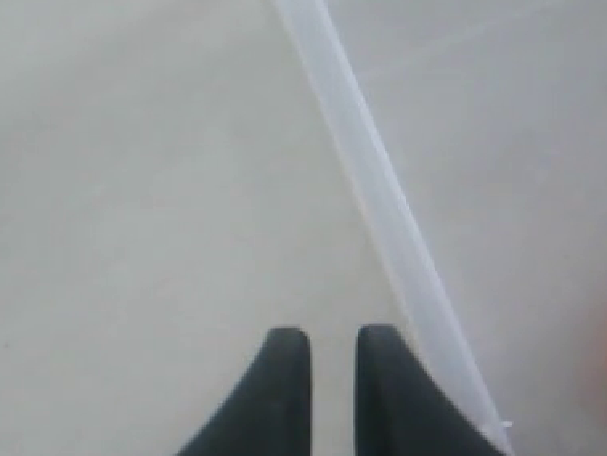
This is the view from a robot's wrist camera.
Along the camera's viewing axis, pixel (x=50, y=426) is 0.25 m out.
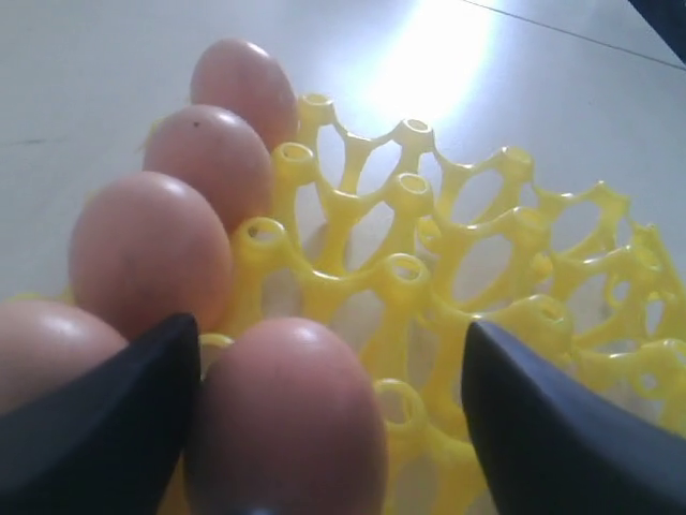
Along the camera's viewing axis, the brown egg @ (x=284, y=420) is 0.10 m out.
